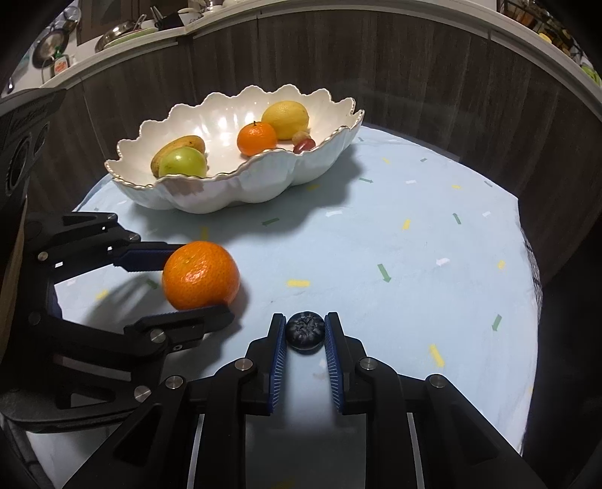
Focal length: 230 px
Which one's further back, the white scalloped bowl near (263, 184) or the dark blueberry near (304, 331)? The white scalloped bowl
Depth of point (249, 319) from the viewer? 13.4cm
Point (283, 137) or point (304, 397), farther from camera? Point (283, 137)
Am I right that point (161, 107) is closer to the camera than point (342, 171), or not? No
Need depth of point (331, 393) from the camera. 10.6cm
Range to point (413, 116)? 41.2cm
